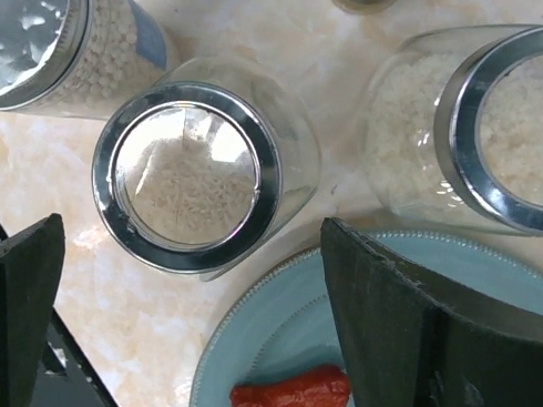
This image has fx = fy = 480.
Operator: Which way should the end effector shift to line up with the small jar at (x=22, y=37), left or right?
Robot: left
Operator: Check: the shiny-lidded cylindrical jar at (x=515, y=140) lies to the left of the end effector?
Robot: no
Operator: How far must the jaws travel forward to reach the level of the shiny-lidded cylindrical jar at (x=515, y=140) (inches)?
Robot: 1.0 inches
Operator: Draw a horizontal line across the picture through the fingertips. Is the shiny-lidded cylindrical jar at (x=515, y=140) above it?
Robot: yes
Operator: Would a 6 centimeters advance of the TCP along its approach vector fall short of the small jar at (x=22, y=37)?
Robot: no
